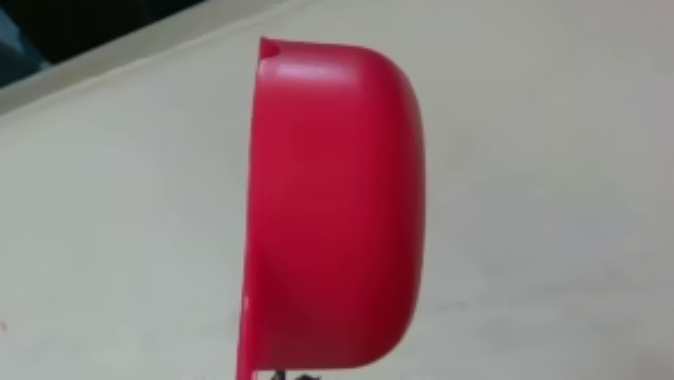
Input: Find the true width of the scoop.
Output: Probably around 1 inch.
